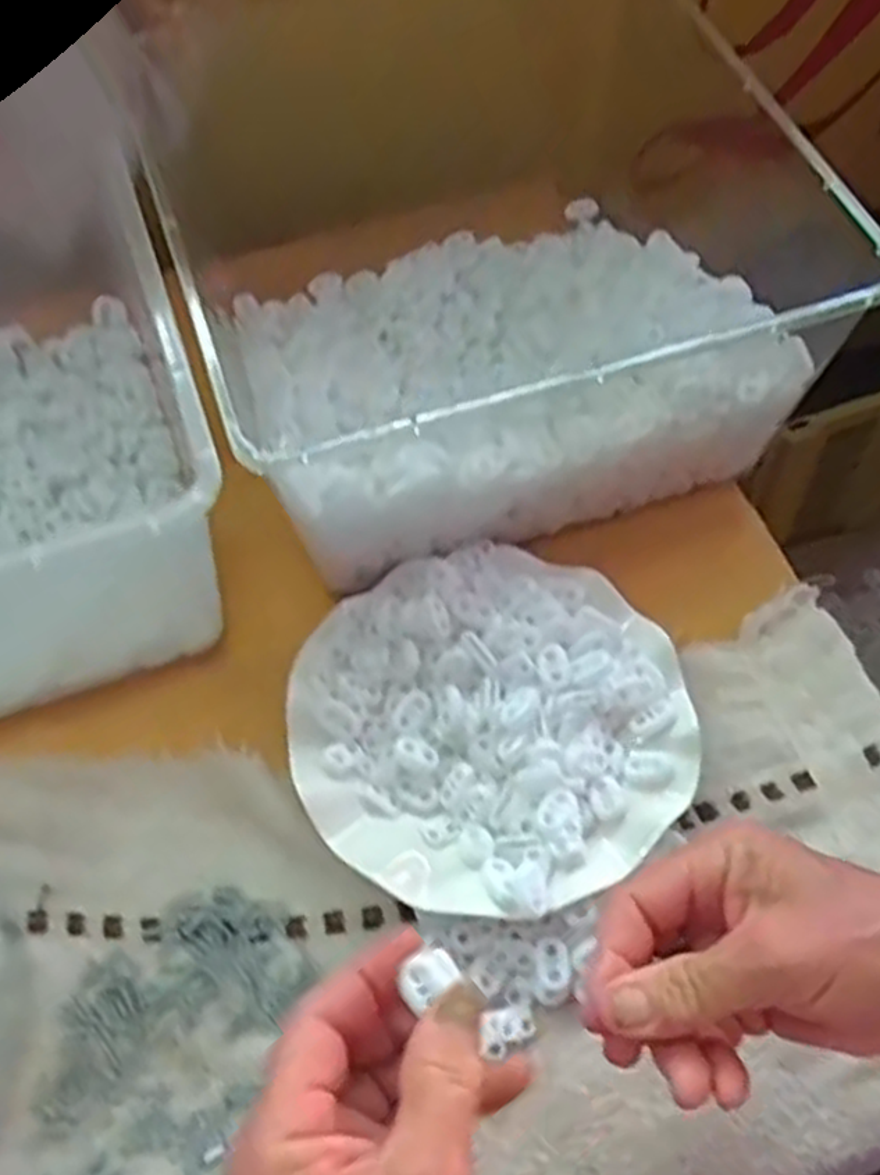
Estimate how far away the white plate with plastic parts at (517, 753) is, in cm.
45.6
